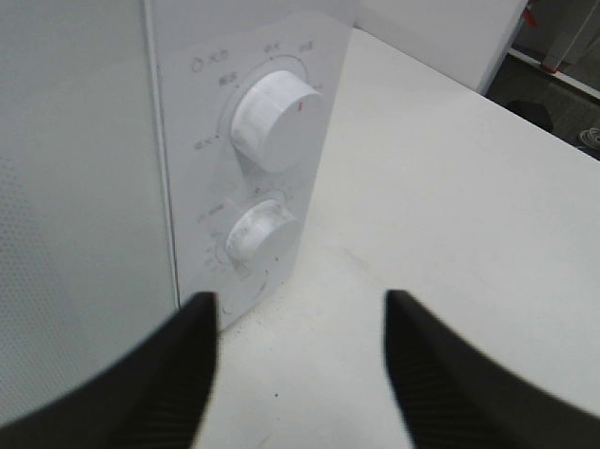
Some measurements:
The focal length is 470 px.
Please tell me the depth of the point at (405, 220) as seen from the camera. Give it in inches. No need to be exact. 16 in
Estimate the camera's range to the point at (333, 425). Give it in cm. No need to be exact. 30 cm
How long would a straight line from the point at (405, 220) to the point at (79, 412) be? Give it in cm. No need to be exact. 36 cm
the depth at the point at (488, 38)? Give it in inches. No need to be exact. 21 in
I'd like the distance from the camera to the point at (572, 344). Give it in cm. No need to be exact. 35 cm
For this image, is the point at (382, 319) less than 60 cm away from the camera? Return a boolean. true
